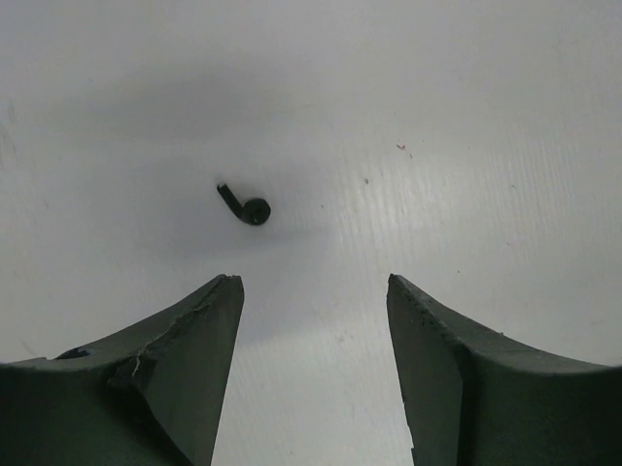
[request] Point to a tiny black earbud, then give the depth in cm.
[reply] <250, 208>, 21.0 centimetres
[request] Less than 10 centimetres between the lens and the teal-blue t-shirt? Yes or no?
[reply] not visible
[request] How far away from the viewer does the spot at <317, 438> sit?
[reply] 24.5 centimetres
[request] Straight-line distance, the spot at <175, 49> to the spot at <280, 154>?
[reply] 7.8 centimetres
